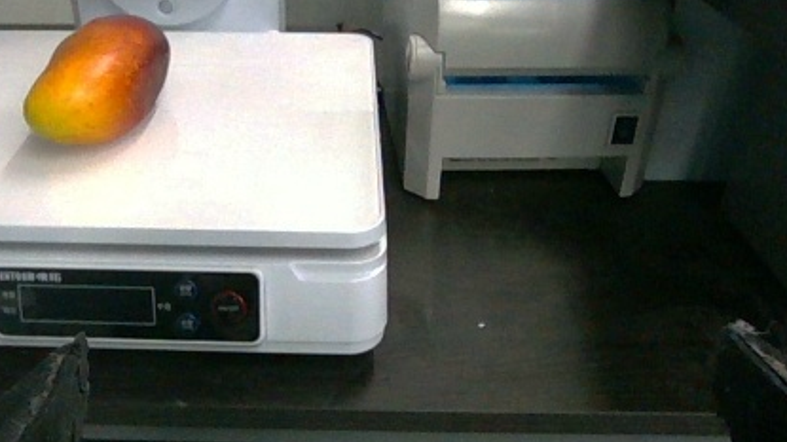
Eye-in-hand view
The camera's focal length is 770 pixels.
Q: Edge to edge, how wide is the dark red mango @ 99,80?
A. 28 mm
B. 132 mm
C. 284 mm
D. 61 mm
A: D.
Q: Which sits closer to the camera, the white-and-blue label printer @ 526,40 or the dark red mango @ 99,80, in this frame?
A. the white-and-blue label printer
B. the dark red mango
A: B.
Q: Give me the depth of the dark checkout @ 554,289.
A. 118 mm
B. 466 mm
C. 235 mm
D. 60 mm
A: B.
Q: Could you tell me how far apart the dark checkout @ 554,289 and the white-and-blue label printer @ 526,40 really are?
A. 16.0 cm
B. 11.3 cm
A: A.
